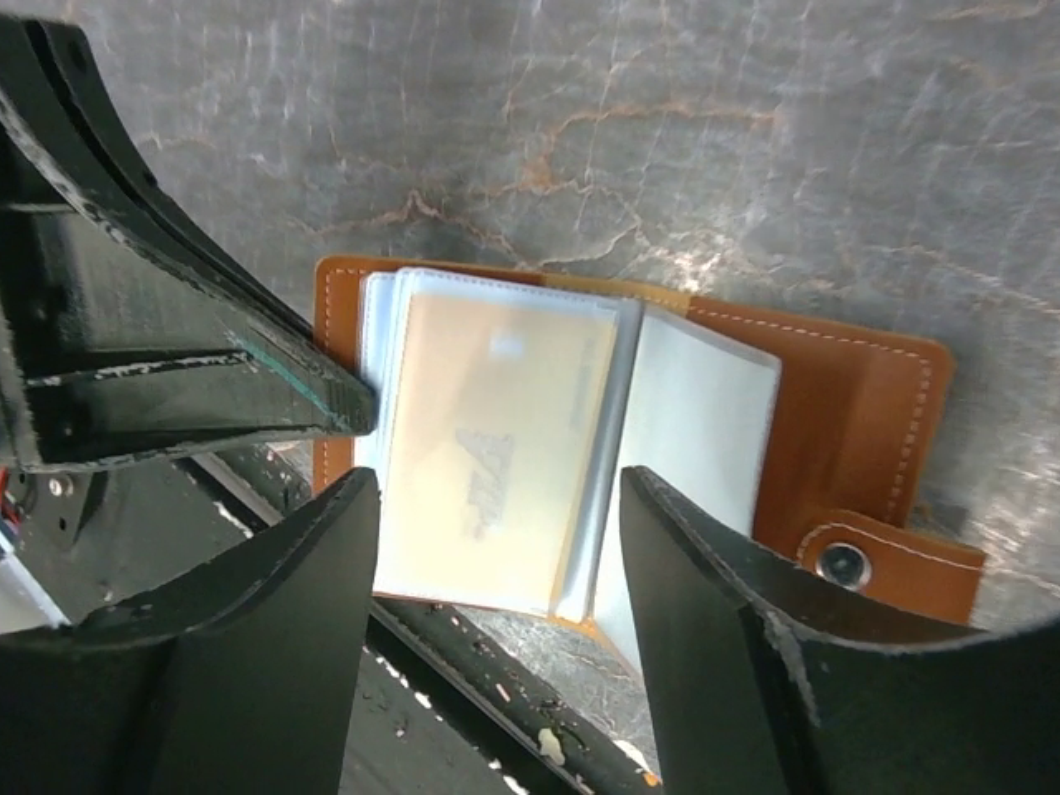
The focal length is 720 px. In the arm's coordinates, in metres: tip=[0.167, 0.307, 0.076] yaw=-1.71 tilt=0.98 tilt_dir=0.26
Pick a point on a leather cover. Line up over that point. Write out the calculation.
Leather cover: pixel (867, 376)
Spot straight below the gripper: (589, 462)
Error right in the picture ≈ 0.066 m
Error up in the picture ≈ 0.021 m
Picture right, in the arm's axes = (cos(yaw), sin(yaw)) = (cos(-1.71), sin(-1.71)) = (-0.139, -0.990)
Picture up, in the arm's axes = (-sin(yaw), cos(yaw)) = (0.990, -0.139)
Move = error right × picture right + error up × picture up = 0.066 × (-0.139, -0.990) + 0.021 × (0.990, -0.139) = (0.012, -0.068) m
New position = tip + move = (0.167, 0.307) + (0.012, -0.068) = (0.179, 0.239) m
Distance to move = √(0.012² + (-0.068)²) = 0.069 m
Lined up before moving (within 0.02 m)? 0.069 ≥ 0.02, so no
